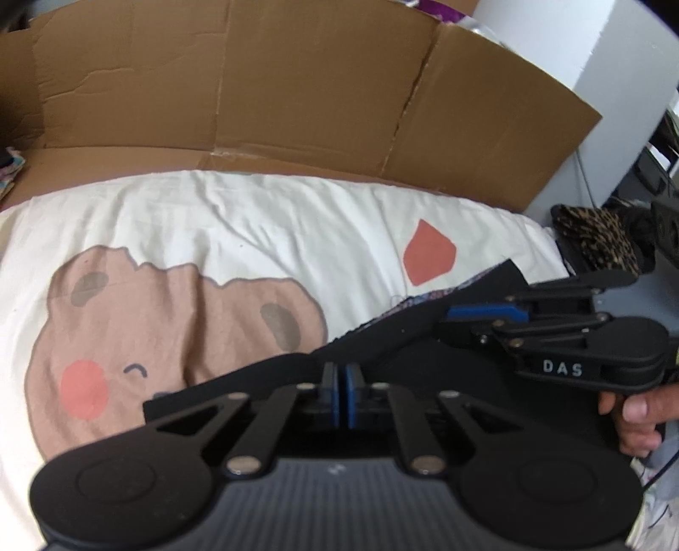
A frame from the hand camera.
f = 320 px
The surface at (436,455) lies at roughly 6 cm from the camera.
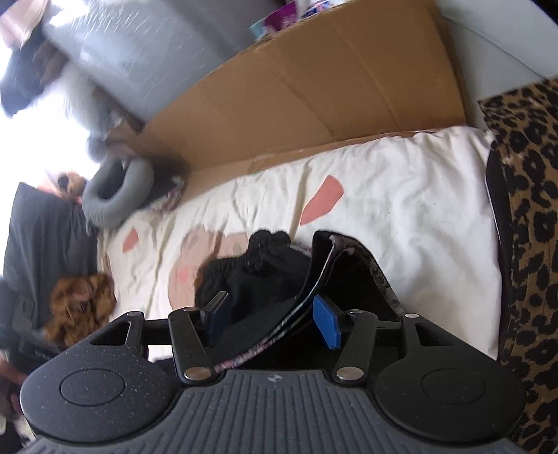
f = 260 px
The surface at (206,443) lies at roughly 4 cm from the camera.
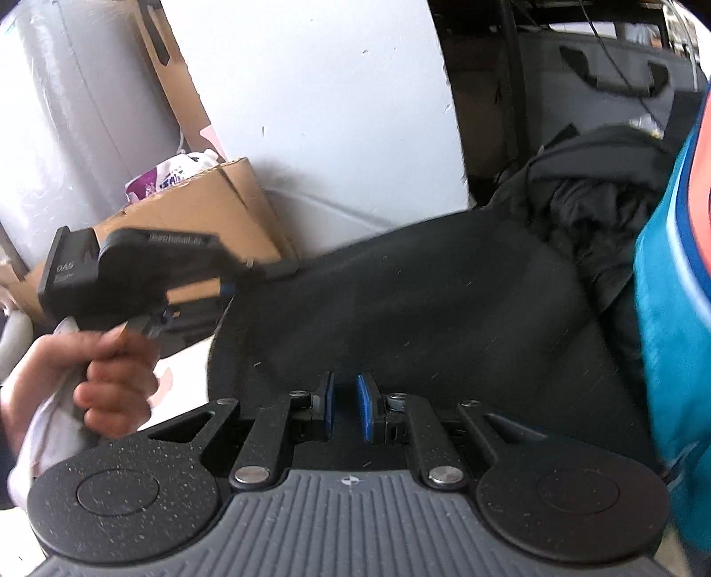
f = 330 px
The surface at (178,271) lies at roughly 19 cm from the camera.
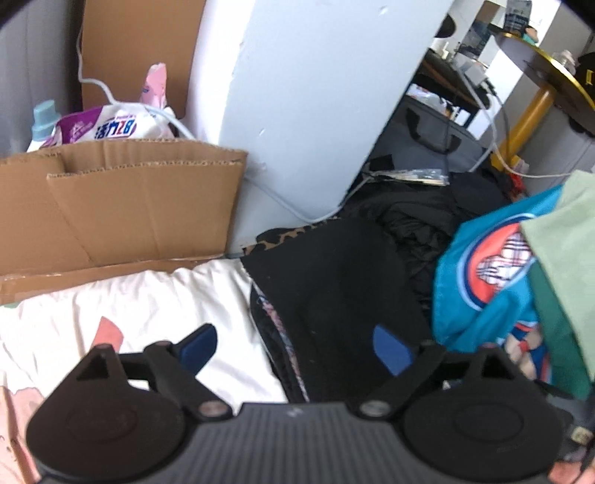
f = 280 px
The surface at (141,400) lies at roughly 6 cm from the camera.
